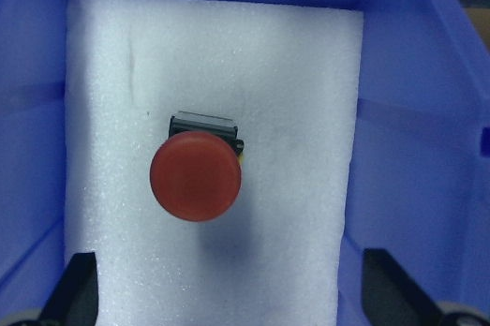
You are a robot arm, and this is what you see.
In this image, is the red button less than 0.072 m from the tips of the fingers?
Yes
